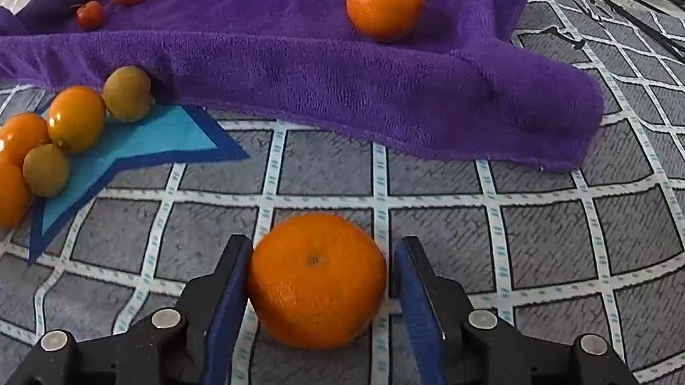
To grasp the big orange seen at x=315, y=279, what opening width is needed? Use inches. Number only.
1.5
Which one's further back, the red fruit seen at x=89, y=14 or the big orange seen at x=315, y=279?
red fruit
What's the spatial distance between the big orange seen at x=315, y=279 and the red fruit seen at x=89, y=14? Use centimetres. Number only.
25.3
